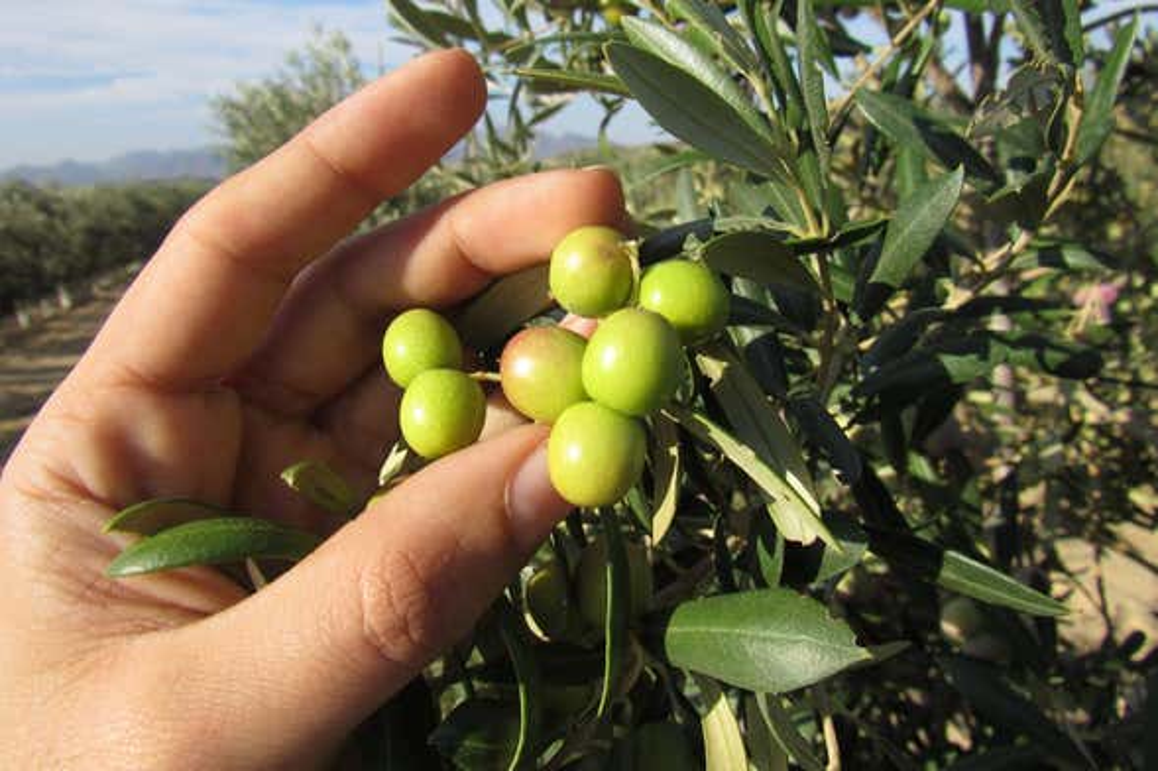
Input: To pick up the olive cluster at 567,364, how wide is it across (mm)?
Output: 64
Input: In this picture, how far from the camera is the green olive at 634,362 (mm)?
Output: 201
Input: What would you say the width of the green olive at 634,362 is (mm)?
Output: 17
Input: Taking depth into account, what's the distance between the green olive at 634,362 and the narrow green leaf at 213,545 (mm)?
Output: 78
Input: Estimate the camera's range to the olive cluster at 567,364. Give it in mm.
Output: 223
